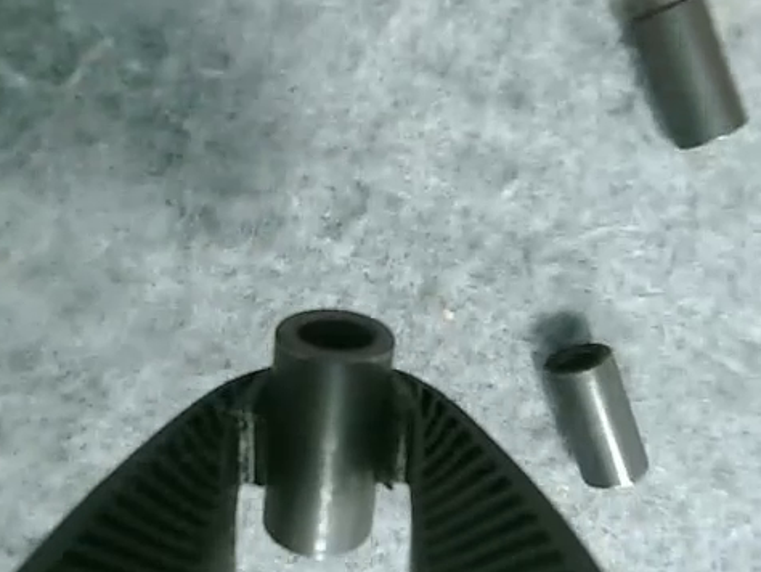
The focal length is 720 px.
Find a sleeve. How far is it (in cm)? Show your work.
Position in the image: (331, 433)
Opposite edges: (324, 310), (329, 553)
Size in the image = sqrt((329 - 324)^2 + (553 - 310)^2) = 243 px
True size ≈ 4.0 cm
Depth = focal length * true size / size in the image = 720 * 4.0 / 243 = 11.9 cm
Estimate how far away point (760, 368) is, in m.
0.204
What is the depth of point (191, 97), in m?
0.173
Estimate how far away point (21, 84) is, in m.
0.167
